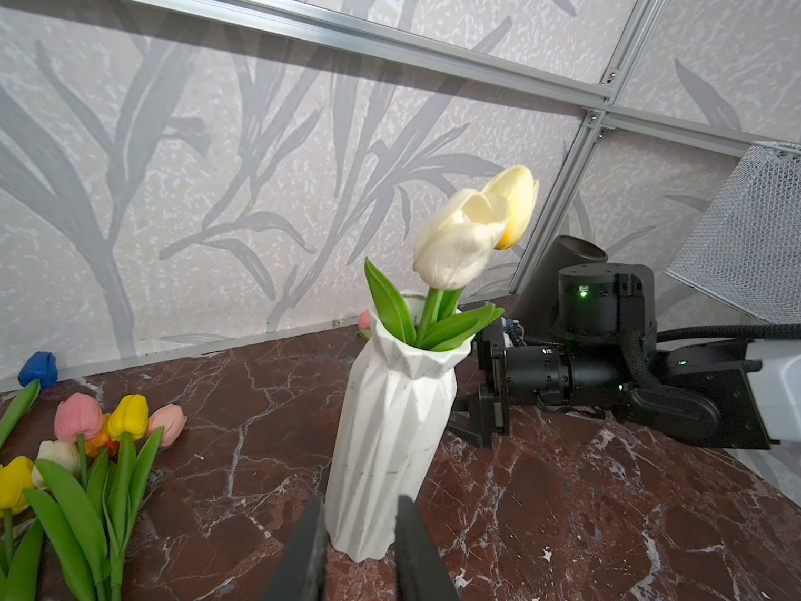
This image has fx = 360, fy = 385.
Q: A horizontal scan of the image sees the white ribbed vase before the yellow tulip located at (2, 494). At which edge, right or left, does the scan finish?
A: left
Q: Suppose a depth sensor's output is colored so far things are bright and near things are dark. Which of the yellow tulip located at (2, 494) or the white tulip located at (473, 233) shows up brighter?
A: the yellow tulip
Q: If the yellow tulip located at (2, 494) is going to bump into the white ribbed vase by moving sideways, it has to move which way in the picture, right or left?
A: right
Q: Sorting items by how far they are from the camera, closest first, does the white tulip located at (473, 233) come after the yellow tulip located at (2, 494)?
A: no
